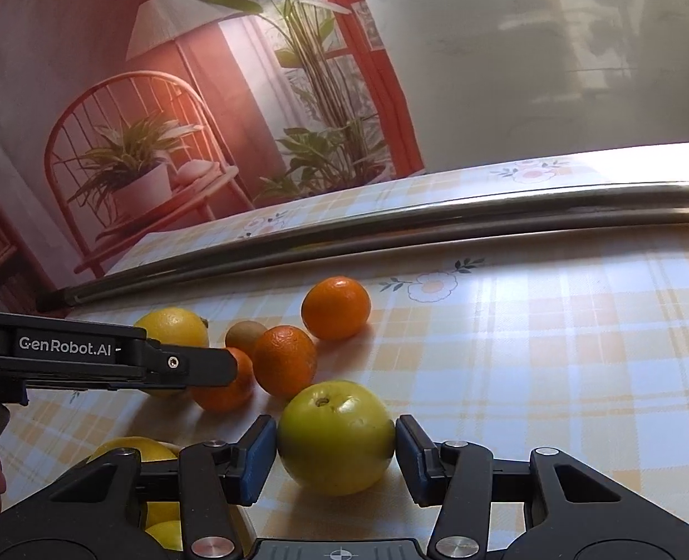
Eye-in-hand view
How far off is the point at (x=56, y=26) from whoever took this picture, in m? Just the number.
0.630
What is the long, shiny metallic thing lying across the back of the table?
It looks like a pair of metal poles or tubes lying side by side.
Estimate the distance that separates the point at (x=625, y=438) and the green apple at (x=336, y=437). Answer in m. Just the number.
0.116
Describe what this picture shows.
A black gripper holds a round green fruit over a checked tablecloth with several orange and yellow fruits nearby, in front of a backdrop showing a chair and plants.
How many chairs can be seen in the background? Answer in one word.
One
